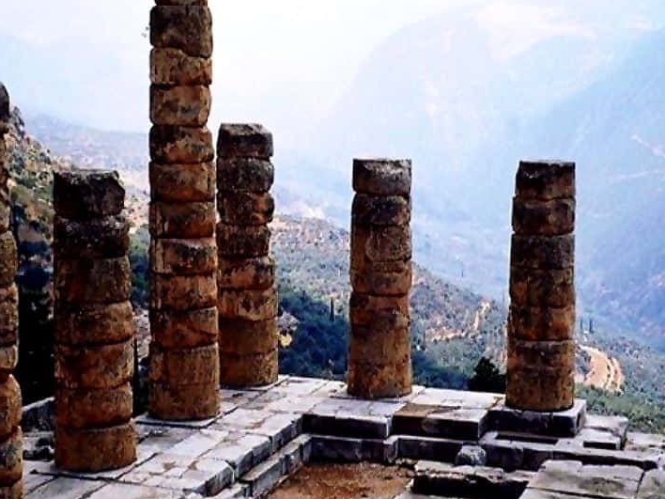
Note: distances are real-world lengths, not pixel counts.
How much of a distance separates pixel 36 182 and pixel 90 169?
34436mm

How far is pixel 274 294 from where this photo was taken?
1848 centimetres

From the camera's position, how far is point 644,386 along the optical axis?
2206 inches

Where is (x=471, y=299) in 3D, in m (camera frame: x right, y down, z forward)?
(7.50, 2.68, 63.38)

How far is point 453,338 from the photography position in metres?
51.5

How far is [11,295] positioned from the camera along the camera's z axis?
11.9 metres

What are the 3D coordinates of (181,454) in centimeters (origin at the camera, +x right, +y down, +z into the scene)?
(-189, 257, 1490)

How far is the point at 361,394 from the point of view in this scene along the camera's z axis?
17.9 m

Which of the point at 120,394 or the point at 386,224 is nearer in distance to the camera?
the point at 120,394

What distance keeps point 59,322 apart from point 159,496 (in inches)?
96.0

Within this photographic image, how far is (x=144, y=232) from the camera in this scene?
5305cm

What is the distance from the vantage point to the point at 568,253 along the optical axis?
1630 centimetres

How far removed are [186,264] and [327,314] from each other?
27712mm

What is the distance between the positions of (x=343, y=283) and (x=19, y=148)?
15.9 meters

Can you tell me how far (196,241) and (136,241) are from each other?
3113 cm

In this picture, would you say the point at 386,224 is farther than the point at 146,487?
Yes

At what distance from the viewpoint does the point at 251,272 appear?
18140 mm

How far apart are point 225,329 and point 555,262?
5.25m

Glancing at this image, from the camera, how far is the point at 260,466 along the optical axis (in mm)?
15363

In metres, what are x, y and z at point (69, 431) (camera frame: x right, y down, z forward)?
(-3.13, 2.17, 14.20)
